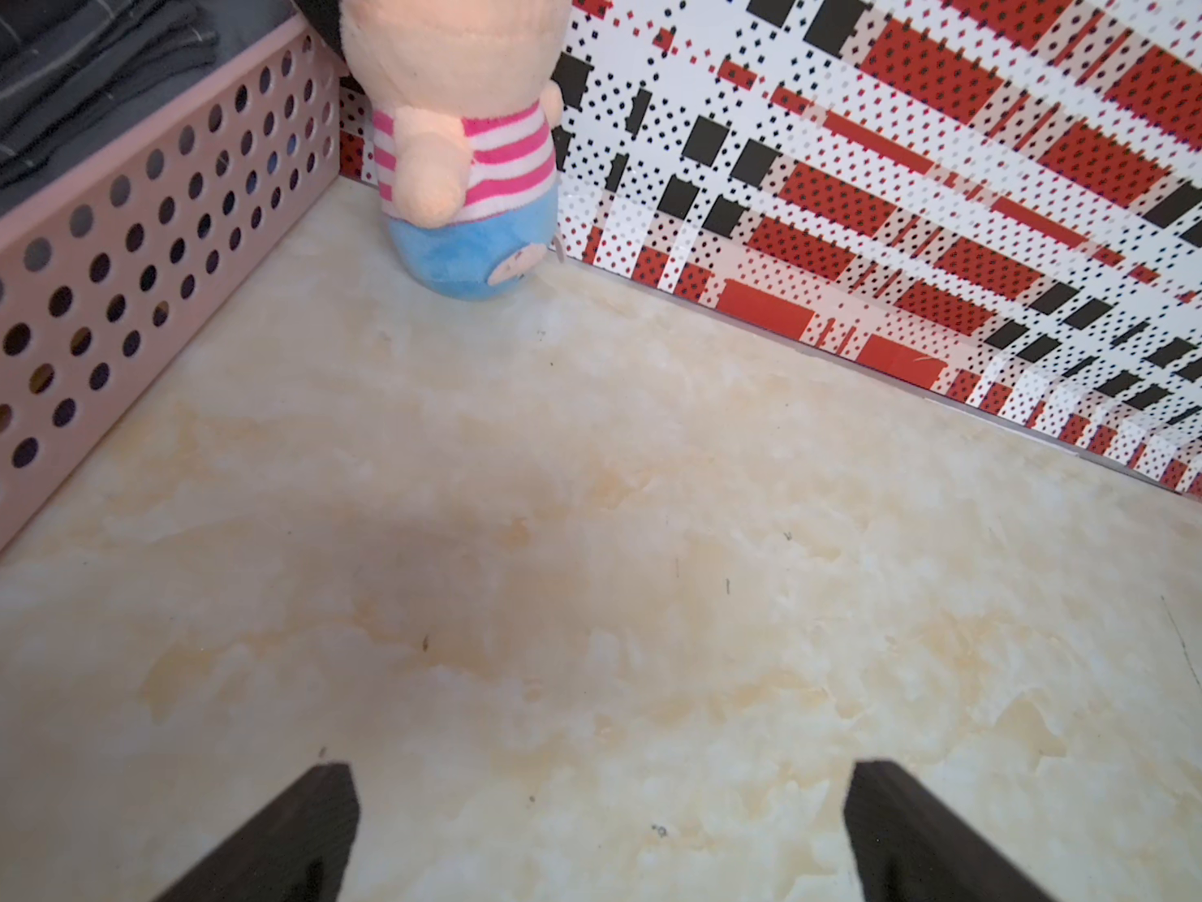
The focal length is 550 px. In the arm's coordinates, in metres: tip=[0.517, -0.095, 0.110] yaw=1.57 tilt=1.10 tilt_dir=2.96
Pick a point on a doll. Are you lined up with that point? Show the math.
Doll: at (448, 62)
Going straight down, the gripper lands at: (493, 829)
Error right in the picture ≈ -0.056 m
Error up in the picture ≈ 0.198 m
Picture right, in the arm's axes = (cos(yaw), sin(yaw)) = (cos(1.57), sin(1.57)) = (0.001, 1.000)
Picture up, in the arm's axes = (-sin(yaw), cos(yaw)) = (-1.000, 0.001)
Move = error right × picture right + error up × picture up = -0.056 × (0.001, 1.000) + 0.198 × (-1.000, 0.001) = (-0.198, -0.056) m
Target = tip + move = (0.517, -0.095) + (-0.198, -0.056) = (0.319, -0.151) m
Length of the move = √((-0.198)² + (-0.056)²) = 0.206 m
Lined up (within 0.02 m)? 0.206 ≥ 0.02, so no
